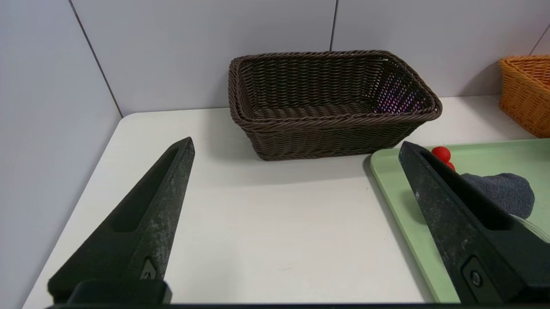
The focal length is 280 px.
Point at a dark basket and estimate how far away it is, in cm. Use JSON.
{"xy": [331, 103], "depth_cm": 54.1}
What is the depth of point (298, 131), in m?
0.366
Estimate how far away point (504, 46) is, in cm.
52.0
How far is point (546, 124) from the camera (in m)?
0.464
